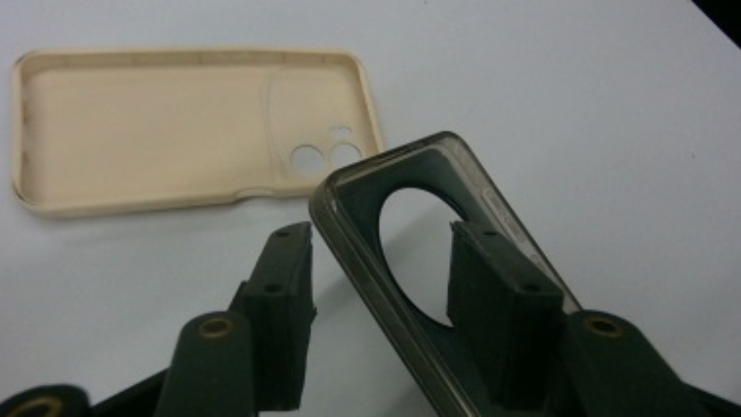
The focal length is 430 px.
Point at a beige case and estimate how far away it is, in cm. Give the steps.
Position in the image: (157, 130)
Endpoints: (14, 134), (377, 129)
Span in pixels = √((377 - 14)² + (134 - 129)²) = 363 px
Actual span ≈ 17.1 cm
Depth = focal length × actual span / span in pixels = 430 × 17.1 / 363 = 20.3 cm
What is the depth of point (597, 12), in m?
0.320
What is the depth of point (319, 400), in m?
0.186
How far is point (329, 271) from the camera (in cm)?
20.5
